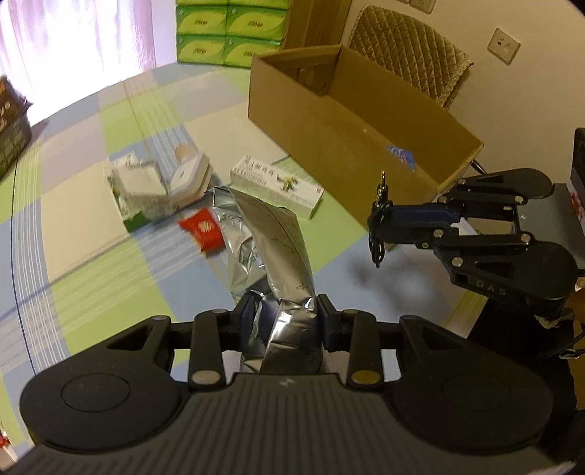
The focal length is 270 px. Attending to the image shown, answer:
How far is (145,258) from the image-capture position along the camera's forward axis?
304mm

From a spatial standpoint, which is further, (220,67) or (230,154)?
(220,67)

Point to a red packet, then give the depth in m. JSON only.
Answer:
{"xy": [203, 230], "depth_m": 0.311}

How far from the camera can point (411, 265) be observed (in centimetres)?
35.5

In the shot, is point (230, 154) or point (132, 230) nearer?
point (132, 230)

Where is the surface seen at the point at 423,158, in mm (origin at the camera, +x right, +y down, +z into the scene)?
(254, -141, 449)

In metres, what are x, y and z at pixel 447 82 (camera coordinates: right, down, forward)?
(0.474, -0.450, 0.614)

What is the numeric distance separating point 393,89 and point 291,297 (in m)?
0.461

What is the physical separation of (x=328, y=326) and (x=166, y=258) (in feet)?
0.859

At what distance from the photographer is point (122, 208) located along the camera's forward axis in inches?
11.76

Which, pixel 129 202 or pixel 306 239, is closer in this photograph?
pixel 129 202

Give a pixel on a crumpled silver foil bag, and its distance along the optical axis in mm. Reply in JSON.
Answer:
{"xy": [272, 249], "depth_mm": 135}

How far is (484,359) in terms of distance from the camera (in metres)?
0.056

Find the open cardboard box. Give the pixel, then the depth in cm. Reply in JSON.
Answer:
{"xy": [351, 124], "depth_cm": 29.0}

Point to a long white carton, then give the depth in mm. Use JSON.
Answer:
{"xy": [278, 186], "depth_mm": 358}

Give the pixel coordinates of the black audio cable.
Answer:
(375, 225)

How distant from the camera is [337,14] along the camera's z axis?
75.1cm

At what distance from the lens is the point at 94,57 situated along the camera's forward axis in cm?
89.8

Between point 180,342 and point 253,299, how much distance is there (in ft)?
0.148

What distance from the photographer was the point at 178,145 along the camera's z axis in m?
0.374

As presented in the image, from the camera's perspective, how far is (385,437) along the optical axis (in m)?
0.040

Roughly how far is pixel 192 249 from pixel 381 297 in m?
0.243
